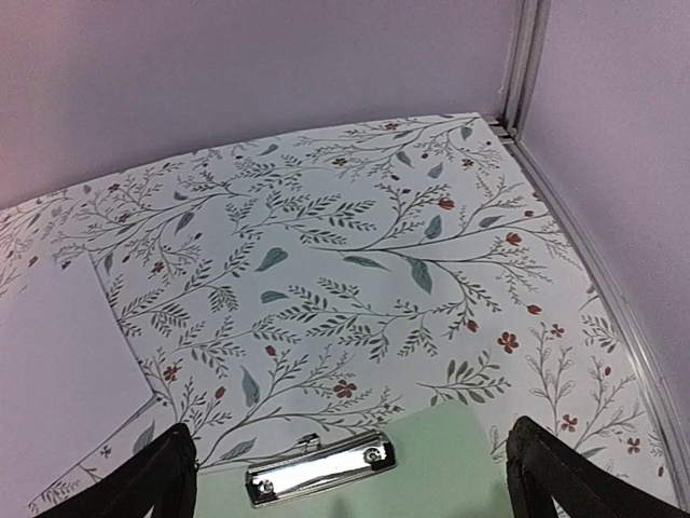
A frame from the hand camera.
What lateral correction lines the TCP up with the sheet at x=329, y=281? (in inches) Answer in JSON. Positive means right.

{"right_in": -0.6}

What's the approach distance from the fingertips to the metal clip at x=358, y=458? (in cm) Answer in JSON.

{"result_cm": 7.8}

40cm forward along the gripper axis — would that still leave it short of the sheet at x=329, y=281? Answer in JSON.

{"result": false}

